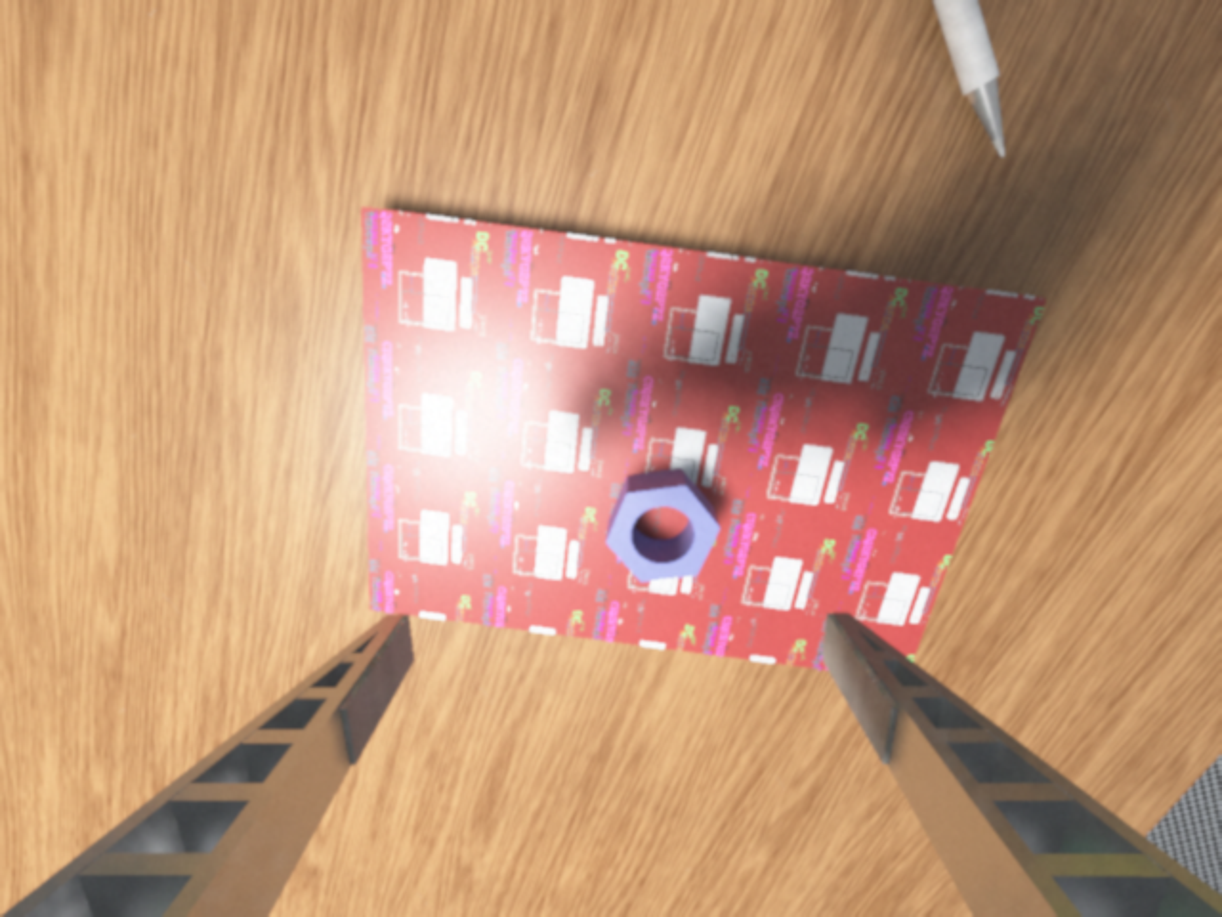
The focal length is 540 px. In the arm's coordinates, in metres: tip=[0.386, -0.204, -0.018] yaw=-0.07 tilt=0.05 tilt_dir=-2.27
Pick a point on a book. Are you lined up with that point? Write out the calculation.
Book: pixel (669, 375)
Going straight down, the gripper lands at: (623, 509)
Gap right in the picture ~ 0.018 m
Gap up in the picture ~ 0.047 m
Picture right, in the arm's axes = (cos(yaw), sin(yaw)) = (cos(-0.07), sin(-0.07)) = (0.998, -0.070)
Picture up, in the arm's axes = (-sin(yaw), cos(yaw)) = (0.070, 0.998)
Move = gap right * picture right + gap up * picture up = 0.018 * (0.998, -0.070) + 0.047 * (0.070, 0.998) = (0.021, 0.046) m
New position = tip + move = (0.386, -0.204) + (0.021, 0.046) = (0.407, -0.158) m
Distance to move = sqrt(0.021**2 + 0.046**2) = 0.051 m
Lined up (within 0.02 m)? 0.051 >= 0.02, so no
